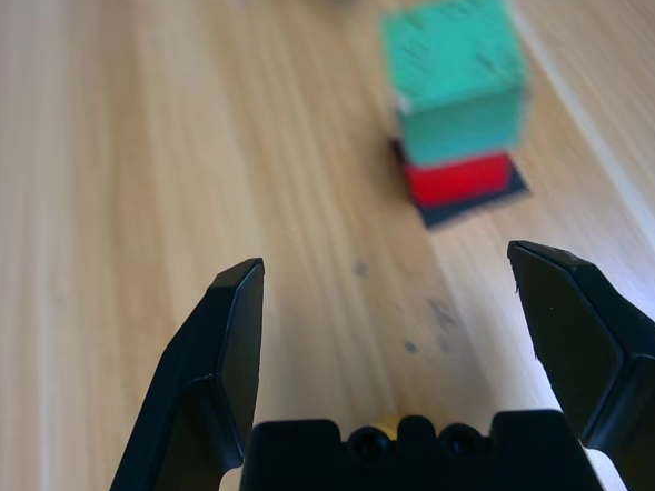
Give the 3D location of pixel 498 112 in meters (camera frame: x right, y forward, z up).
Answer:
(0.057, 0.143, 0.044)

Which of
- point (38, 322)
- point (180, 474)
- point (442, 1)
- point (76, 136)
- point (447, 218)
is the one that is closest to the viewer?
point (180, 474)

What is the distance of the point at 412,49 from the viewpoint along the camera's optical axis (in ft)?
0.468

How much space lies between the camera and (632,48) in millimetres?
199

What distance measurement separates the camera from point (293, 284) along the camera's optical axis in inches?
8.44

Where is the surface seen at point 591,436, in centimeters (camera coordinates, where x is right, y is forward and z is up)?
(5.1, 8.3, -3.7)

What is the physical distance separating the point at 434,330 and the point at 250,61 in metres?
0.192

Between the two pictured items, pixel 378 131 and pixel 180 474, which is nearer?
pixel 180 474

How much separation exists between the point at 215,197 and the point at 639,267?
0.204 meters

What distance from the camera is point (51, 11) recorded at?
1.123ft

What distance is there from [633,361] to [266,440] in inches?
2.44

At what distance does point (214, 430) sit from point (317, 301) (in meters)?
0.127

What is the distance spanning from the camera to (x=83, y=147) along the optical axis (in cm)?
28.6

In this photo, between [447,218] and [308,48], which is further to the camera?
[308,48]

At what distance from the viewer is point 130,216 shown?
257mm

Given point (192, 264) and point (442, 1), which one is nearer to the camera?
point (442, 1)

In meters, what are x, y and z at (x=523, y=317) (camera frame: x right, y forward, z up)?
(0.081, 0.179, -0.030)

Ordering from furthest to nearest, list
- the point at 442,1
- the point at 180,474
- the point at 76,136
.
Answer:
the point at 76,136, the point at 442,1, the point at 180,474

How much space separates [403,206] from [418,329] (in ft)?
0.194

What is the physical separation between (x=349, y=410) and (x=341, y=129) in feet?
0.462

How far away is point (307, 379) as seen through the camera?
19.8cm

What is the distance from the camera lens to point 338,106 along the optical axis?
23.8cm

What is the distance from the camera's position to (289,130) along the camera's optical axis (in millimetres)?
243
